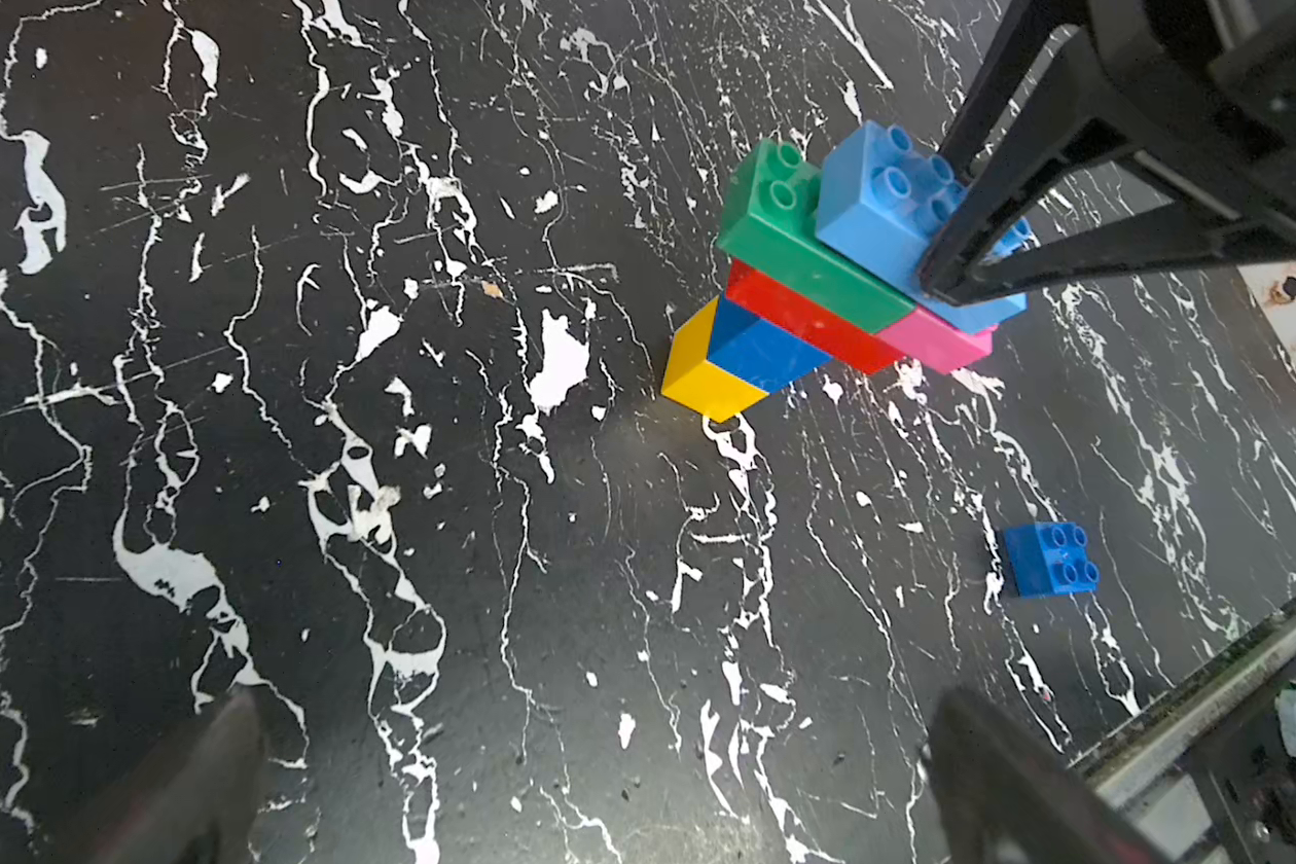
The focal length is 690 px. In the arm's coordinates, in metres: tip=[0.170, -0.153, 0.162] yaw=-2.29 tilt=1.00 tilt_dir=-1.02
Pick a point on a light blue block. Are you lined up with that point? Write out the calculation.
Light blue block: at (887, 200)
Spot straight below the gripper: (401, 715)
Offset right in the image ≈ 0.092 m
Offset up in the image ≈ 0.121 m
Image right, in the arm's axes = (cos(yaw), sin(yaw)) = (cos(-2.29), sin(-2.29)) = (-0.659, -0.752)
Image up, in the arm's axes = (-sin(yaw), cos(yaw)) = (0.752, -0.659)
Move = offset right * image right + offset up * image up = 0.092 * (-0.659, -0.752) + 0.121 * (0.752, -0.659) = (0.030, -0.149) m
New position = tip + move = (0.170, -0.153) + (0.030, -0.149) = (0.200, -0.302) m
Distance to move = sqrt(0.030^2 + (-0.149)^2) = 0.152 m
Lined up (within 0.02 m)? 0.152 >= 0.02, so no
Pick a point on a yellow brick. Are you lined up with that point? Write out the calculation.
Yellow brick: at (702, 384)
Spot straight below the gripper: (401, 715)
Offset right in the image ≈ 0.105 m
Offset up in the image ≈ 0.117 m
Image right, in the arm's axes = (cos(yaw), sin(yaw)) = (cos(-2.29), sin(-2.29)) = (-0.659, -0.752)
Image up, in the arm's axes = (-sin(yaw), cos(yaw)) = (0.752, -0.659)
Move = offset right * image right + offset up * image up = 0.105 * (-0.659, -0.752) + 0.117 * (0.752, -0.659) = (0.019, -0.156) m
New position = tip + move = (0.170, -0.153) + (0.019, -0.156) = (0.189, -0.309) m
Distance to move = sqrt(0.019^2 + (-0.156)^2) = 0.157 m
Lined up (within 0.02 m)? 0.157 >= 0.02, so no
